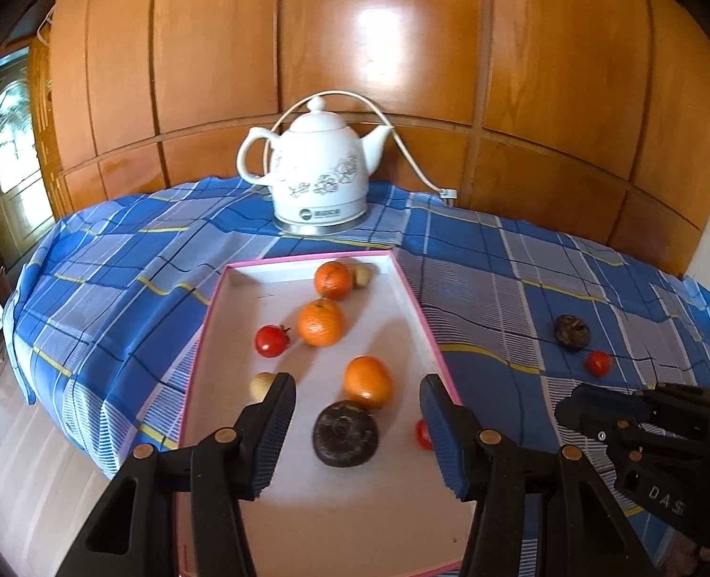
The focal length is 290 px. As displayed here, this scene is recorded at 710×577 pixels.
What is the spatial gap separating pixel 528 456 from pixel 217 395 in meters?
0.216

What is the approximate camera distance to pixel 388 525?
0.436 ft

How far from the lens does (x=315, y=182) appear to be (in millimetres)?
367

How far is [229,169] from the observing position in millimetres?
610

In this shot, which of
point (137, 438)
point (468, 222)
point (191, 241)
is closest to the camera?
point (137, 438)

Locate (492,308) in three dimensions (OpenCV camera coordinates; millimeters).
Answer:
(154, 21, 298)

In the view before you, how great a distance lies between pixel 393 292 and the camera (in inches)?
12.06

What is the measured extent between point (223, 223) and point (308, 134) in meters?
0.197

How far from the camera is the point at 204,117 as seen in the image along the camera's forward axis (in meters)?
0.527

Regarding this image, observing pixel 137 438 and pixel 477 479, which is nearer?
pixel 477 479

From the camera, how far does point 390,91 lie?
442 mm

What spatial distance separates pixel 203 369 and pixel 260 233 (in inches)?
10.18

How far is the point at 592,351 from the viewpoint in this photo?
25.0cm

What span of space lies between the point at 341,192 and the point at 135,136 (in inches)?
27.86

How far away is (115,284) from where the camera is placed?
1.072 feet

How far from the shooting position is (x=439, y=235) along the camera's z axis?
414 millimetres

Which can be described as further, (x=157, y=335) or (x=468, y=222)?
(x=468, y=222)

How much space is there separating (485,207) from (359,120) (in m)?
0.303

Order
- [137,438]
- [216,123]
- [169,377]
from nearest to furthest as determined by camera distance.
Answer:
[137,438], [169,377], [216,123]

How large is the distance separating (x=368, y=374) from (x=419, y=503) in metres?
0.096

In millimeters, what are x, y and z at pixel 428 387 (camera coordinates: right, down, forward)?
(29, 39, 106)

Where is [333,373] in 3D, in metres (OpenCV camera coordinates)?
(-0.017, 0.068, 0.228)

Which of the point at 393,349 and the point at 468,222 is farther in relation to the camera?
the point at 468,222
